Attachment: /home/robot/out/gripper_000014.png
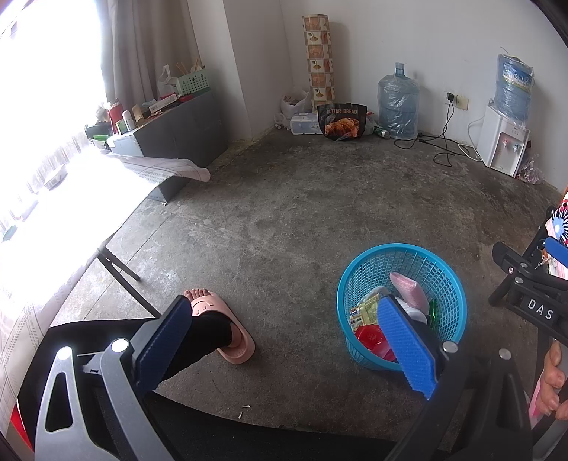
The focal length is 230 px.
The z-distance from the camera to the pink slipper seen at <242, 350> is 0.490 m.
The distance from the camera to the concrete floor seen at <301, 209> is 0.856 m.
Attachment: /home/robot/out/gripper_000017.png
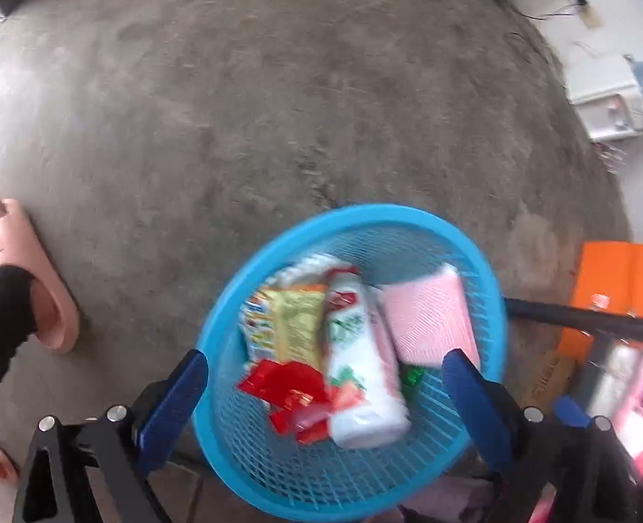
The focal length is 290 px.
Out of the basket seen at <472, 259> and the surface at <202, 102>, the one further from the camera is the surface at <202, 102>.
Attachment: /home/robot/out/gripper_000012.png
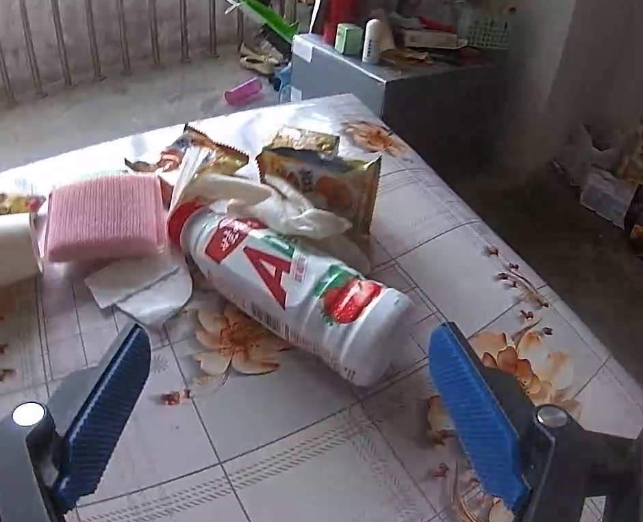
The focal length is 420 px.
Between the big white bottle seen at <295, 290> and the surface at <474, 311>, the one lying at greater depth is the surface at <474, 311>.
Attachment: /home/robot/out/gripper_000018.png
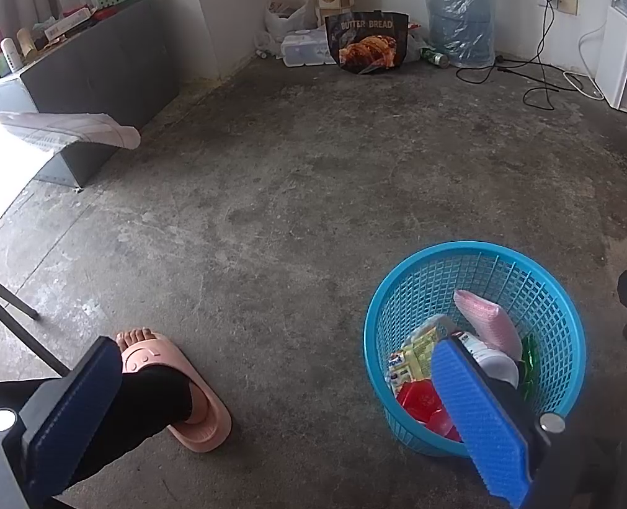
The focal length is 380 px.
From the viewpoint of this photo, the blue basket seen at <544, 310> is 0.401 m away.
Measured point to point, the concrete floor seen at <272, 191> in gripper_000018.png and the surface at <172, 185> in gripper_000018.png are 0.275 m apart.
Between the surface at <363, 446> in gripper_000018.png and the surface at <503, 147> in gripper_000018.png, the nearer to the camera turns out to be the surface at <363, 446> in gripper_000018.png.
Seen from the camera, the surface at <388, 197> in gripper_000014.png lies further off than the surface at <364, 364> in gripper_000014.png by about 0.424 m.
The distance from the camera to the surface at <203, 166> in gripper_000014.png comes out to 1.203 m.
